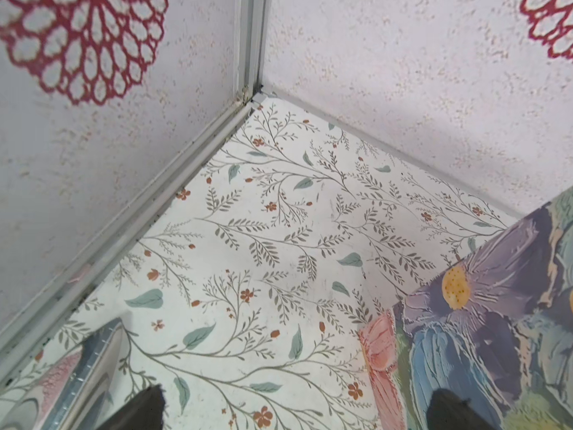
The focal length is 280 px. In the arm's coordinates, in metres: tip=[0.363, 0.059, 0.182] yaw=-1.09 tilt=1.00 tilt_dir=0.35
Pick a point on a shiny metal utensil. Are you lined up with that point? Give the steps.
Shiny metal utensil: at (81, 387)
Spot straight below the gripper: (253, 412)
Error right in the picture ≈ -0.132 m
Error up in the picture ≈ 0.016 m
Picture right, in the arm's axes = (cos(yaw), sin(yaw)) = (cos(-1.09), sin(-1.09)) = (0.462, -0.887)
Picture up, in the arm's axes = (-sin(yaw), cos(yaw)) = (0.887, 0.462)
Move = error right · picture right + error up · picture up = -0.132 · (0.462, -0.887) + 0.016 · (0.887, 0.462) = (-0.047, 0.124) m
New position = tip + move = (0.363, 0.059) + (-0.047, 0.124) = (0.316, 0.183) m
Distance to move = √((-0.047)² + 0.124²) = 0.133 m
Lined up (within 0.02 m)? 0.133 ≥ 0.02, so no
